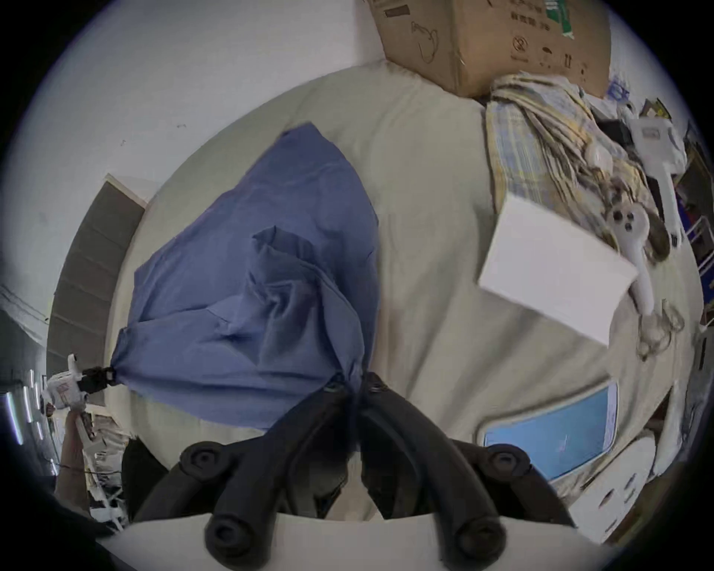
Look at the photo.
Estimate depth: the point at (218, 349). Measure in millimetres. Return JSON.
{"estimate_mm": 198}
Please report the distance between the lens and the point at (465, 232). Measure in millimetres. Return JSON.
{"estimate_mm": 174}
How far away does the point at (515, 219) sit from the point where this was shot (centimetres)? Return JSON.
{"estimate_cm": 13.1}
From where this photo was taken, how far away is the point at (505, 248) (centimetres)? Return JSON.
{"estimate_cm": 14.0}
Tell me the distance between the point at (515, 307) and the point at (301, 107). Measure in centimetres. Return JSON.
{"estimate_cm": 61.6}
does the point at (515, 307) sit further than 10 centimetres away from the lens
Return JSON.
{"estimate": true}
